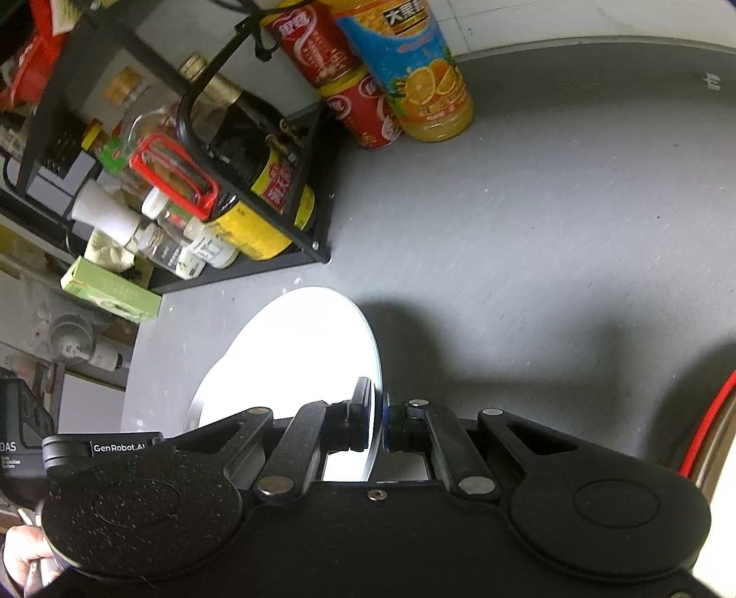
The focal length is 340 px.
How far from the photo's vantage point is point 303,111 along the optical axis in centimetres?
37.4

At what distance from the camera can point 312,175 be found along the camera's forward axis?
34.8 centimetres

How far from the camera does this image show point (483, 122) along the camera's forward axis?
0.996 feet

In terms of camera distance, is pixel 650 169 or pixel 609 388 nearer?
pixel 609 388

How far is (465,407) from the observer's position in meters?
0.22

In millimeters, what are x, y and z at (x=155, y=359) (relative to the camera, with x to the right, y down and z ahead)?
(-360, 89, 457)

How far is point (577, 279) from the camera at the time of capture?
0.21 meters

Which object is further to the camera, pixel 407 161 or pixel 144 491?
pixel 407 161

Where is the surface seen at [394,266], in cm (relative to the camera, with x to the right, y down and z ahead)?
(1.4, -3.3, 29.2)

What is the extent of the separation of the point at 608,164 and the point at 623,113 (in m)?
0.08

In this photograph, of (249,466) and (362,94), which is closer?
(249,466)

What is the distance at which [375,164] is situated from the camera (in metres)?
0.35

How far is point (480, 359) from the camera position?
0.742ft

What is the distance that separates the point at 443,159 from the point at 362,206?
95 millimetres

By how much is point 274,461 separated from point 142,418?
1.755 ft

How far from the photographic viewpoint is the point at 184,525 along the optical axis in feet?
0.13

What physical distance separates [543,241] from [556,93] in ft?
0.63
